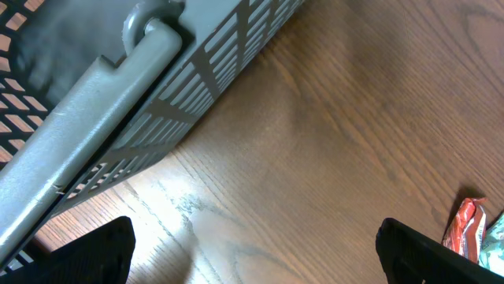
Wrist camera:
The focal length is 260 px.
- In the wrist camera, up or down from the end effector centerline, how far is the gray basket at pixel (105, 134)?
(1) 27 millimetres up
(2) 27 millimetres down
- 1
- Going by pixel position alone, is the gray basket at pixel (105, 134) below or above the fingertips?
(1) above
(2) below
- 1
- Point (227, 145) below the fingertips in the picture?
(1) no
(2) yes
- 1
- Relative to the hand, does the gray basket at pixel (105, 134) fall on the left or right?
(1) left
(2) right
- 1
